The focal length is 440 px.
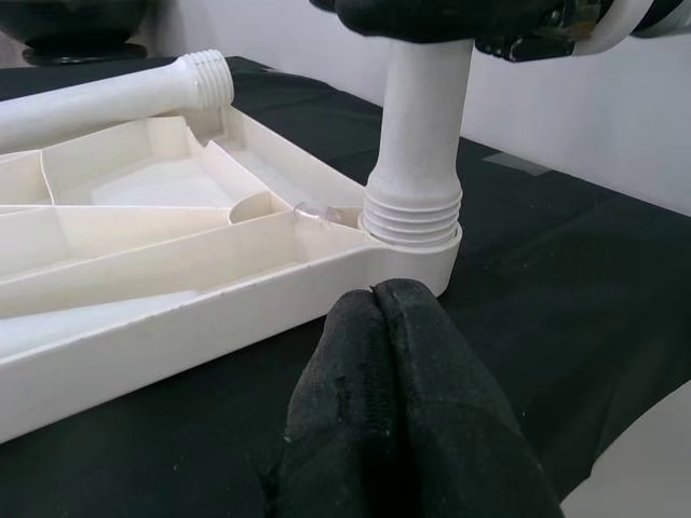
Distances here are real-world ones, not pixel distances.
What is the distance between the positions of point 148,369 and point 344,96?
0.55 metres

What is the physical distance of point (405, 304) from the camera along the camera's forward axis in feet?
0.27

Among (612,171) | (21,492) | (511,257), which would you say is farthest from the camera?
(612,171)

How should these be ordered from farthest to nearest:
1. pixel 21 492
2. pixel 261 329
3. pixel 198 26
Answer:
pixel 198 26 > pixel 261 329 > pixel 21 492

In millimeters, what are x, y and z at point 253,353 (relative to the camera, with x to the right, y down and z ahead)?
(-49, 49, 225)

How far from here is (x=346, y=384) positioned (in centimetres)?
6.4

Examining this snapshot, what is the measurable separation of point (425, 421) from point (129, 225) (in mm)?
248

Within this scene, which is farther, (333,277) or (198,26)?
(198,26)

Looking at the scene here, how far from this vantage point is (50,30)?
0.90 meters

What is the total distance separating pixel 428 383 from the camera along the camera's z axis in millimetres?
64

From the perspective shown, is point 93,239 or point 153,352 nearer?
point 153,352

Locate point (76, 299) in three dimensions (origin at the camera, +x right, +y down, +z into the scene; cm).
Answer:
(-13.5, 2.1, 21.7)

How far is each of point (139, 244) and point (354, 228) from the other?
5.12 inches

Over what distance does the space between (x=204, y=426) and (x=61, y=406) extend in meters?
0.06

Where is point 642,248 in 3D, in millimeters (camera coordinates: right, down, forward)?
(224, -7, 334)

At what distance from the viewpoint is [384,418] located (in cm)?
6.1

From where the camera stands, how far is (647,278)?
0.30 meters

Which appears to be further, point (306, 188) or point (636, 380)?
point (306, 188)

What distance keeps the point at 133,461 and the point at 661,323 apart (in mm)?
305

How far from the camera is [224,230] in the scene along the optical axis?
241mm

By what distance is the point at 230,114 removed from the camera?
0.44m

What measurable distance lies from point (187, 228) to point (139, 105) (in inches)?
6.69

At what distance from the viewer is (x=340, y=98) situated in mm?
651
